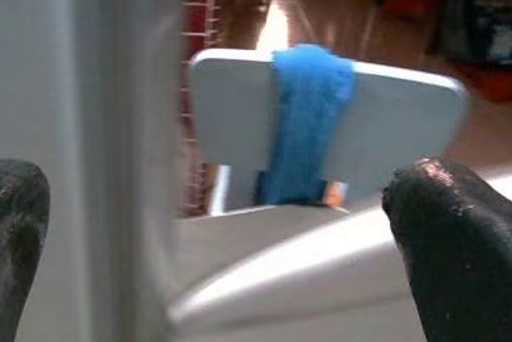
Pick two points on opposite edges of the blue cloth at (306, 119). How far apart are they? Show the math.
Actual size ≈ 24.4 cm
Edge pixels: (297, 203), (316, 44)
Size in the image = √((316 − 297)² + (203 − 44)²) = 160 px
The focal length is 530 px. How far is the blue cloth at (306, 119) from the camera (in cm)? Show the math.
Depth = focal length × actual size / size in the image = 530 × 24.4 / 160 = 80.8 cm
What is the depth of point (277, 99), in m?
0.77
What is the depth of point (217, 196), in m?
0.89
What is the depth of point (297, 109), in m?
0.75
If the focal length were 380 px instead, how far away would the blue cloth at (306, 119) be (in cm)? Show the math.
Depth = focal length × actual size / size in the image = 380 × 24.4 / 160 = 58.0 cm
